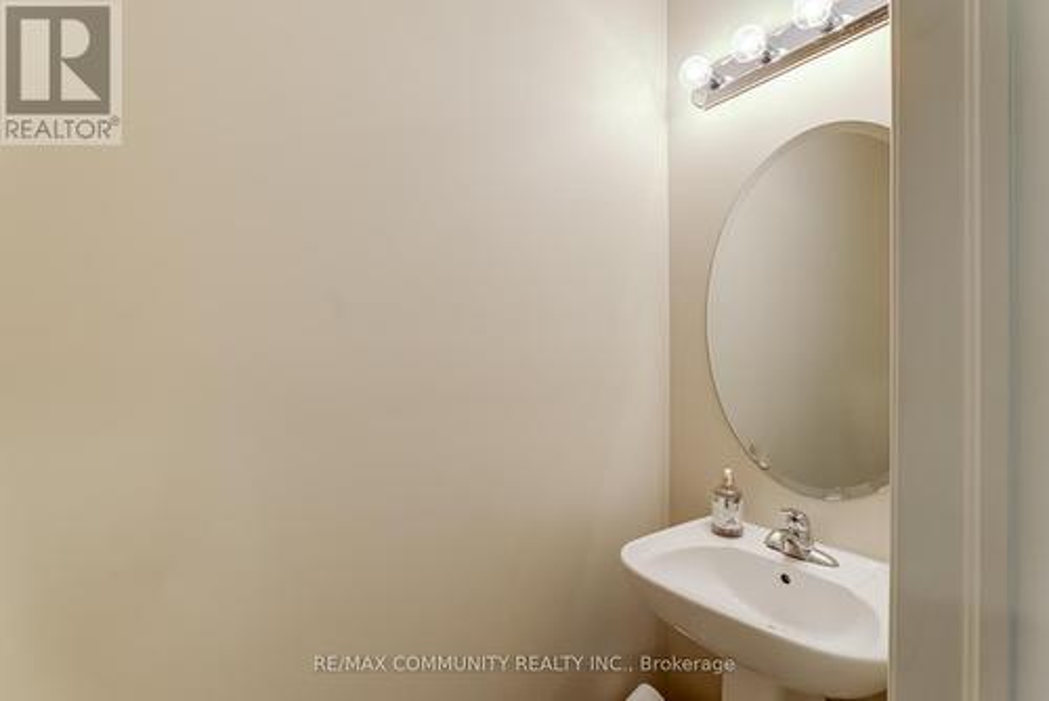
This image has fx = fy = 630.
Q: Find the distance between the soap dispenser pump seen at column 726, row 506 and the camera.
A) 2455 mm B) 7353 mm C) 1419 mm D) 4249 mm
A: C) 1419 mm
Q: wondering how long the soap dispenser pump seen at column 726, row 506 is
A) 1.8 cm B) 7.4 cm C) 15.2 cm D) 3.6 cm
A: C) 15.2 cm
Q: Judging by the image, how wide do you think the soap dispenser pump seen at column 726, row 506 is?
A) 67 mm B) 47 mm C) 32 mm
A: A) 67 mm
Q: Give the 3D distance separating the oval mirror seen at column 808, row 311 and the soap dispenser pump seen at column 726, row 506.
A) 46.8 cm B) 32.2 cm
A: A) 46.8 cm
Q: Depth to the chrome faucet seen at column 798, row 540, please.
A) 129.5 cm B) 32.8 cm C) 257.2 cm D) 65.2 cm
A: A) 129.5 cm
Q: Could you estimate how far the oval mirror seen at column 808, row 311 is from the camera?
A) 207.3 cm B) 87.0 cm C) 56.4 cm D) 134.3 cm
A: D) 134.3 cm
